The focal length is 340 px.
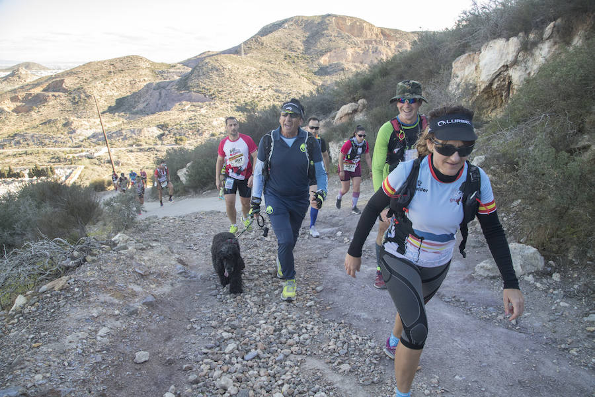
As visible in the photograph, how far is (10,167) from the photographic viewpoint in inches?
1313

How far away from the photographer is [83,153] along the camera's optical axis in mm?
41062

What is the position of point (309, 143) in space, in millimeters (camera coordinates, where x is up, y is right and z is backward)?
(621, 132, -3842)

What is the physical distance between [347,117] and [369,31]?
7070cm

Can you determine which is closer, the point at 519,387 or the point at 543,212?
the point at 519,387

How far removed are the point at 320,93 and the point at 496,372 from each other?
20.5 m

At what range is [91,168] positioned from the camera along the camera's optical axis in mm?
34062

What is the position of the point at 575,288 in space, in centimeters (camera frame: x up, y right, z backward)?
(-97, 302, -367)

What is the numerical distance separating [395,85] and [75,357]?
15335 millimetres

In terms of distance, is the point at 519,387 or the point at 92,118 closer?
the point at 519,387

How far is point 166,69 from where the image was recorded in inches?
3022

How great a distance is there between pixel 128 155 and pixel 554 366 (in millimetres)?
42414

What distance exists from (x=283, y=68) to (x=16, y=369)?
58761 mm

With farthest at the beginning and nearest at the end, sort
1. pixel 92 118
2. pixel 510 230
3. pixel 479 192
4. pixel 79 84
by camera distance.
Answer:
pixel 79 84, pixel 92 118, pixel 510 230, pixel 479 192

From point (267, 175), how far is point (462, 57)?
436 inches

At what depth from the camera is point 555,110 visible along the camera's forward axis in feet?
18.0

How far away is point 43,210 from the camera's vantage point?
8656 millimetres

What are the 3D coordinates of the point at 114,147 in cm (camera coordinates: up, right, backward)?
(644, -2328, -4300)

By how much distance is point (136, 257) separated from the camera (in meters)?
4.72

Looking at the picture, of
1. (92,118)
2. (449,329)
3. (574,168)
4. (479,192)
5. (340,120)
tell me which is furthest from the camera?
(92,118)

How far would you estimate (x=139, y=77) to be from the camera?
225 feet

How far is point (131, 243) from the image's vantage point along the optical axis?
5137 mm

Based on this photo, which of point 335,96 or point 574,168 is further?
point 335,96
